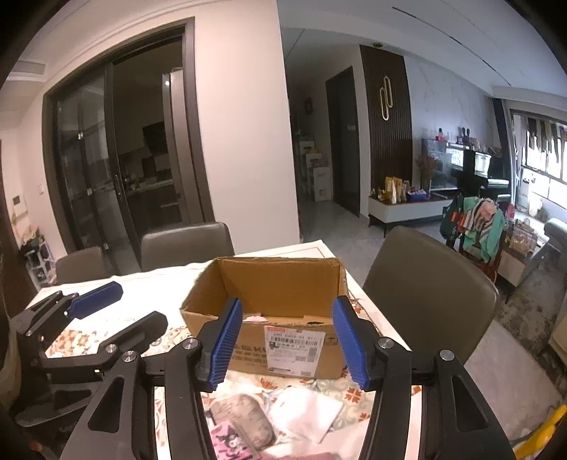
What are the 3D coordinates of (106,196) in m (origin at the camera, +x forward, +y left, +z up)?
(1.422, 1.589, 0.419)

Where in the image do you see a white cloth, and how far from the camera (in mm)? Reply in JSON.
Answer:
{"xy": [304, 410], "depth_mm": 251}

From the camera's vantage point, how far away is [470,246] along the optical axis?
3.059 feet

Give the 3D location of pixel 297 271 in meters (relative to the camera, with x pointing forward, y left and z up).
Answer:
(0.372, -0.019, -0.047)

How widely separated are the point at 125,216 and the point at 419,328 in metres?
1.848

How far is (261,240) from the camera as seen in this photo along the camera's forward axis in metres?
1.592

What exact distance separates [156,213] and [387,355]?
3717 mm

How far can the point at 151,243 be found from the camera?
2.251 ft

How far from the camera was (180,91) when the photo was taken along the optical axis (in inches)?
44.54

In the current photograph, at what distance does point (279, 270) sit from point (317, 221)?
8.425 feet

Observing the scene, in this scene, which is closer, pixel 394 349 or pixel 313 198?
pixel 394 349

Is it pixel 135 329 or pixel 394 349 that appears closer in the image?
pixel 394 349

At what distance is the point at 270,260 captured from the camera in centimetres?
37.2

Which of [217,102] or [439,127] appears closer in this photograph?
[217,102]

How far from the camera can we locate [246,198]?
1434mm

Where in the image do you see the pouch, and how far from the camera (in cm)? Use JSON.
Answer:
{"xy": [245, 417], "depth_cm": 22.9}

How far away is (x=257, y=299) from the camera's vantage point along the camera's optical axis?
416 mm

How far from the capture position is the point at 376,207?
2299 millimetres

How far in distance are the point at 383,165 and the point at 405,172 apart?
362 millimetres
